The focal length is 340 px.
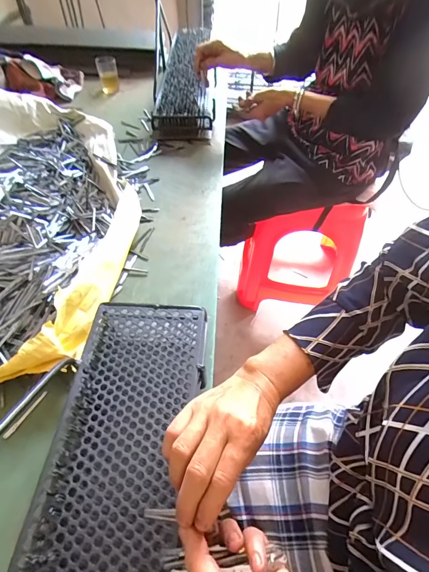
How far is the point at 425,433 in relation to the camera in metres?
0.234

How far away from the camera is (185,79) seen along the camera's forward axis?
93.8cm

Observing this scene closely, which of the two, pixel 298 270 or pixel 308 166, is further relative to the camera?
pixel 298 270

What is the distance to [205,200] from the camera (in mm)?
728

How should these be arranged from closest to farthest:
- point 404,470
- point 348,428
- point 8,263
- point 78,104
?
point 404,470
point 348,428
point 8,263
point 78,104

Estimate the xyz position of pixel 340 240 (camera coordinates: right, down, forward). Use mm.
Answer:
(381, -138, 1029)

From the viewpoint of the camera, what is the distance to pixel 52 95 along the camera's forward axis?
1.039 metres

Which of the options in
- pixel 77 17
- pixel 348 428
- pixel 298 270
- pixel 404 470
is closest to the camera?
pixel 404 470

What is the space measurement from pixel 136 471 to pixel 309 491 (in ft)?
0.676

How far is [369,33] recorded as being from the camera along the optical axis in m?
0.672

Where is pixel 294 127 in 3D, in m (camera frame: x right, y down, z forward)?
(0.222, -0.441, 0.946)

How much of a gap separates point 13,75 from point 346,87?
96.8 cm

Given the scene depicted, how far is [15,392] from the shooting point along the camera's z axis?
45.9 cm

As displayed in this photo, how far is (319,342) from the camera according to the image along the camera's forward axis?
349 mm

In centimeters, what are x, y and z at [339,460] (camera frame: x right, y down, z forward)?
(14.1, 19.6, 38.2)

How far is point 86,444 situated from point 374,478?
0.904 ft

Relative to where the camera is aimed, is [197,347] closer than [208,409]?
No

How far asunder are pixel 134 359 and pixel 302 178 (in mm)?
630

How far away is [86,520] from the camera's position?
0.312 metres

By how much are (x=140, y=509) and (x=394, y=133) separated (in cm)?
88.4

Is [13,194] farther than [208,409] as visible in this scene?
Yes

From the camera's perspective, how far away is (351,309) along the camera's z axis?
0.360 metres

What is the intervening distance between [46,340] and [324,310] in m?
0.342
